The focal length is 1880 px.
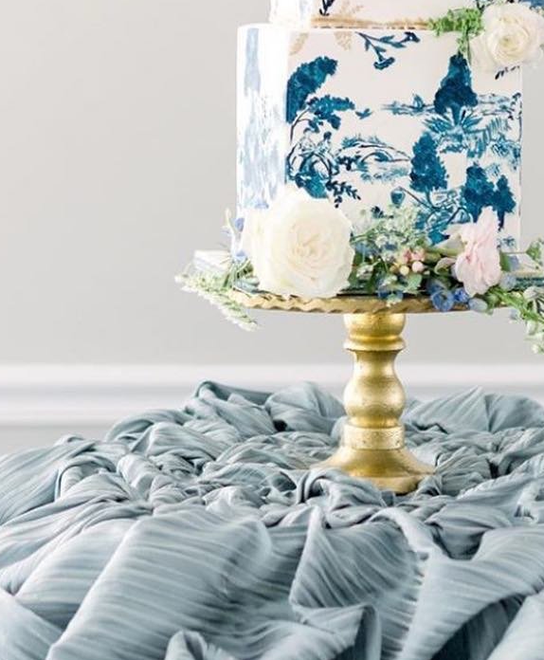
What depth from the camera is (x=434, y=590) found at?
137cm

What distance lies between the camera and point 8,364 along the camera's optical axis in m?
2.70

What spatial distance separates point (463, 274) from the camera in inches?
63.1

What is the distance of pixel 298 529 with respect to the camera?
1.49m

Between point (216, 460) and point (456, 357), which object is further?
point (456, 357)

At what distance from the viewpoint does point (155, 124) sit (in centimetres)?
265

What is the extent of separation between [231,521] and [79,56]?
1.33 metres

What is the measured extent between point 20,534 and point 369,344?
37 centimetres

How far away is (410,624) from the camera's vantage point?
138 cm

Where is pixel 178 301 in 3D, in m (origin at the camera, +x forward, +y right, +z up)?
(2.68, -0.13, 0.04)

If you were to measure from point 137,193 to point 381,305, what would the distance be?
107 cm

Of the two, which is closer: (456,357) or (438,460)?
(438,460)

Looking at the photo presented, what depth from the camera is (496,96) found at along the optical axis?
1.65 m

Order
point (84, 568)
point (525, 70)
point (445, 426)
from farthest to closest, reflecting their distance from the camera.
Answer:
point (525, 70) → point (445, 426) → point (84, 568)

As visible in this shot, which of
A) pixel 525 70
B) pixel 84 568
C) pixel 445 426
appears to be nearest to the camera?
pixel 84 568

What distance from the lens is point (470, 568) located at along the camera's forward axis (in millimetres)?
1377

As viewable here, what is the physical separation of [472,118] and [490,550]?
423 mm

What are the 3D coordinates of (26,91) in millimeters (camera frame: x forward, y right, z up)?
(2647, -345, 335)

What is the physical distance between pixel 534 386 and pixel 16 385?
29.1 inches

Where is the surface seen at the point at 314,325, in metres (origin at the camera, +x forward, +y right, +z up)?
(2.69, 0.06, 0.01)

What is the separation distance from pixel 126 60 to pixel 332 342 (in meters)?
0.49

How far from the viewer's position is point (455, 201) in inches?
64.8

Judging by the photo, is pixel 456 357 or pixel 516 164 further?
pixel 456 357
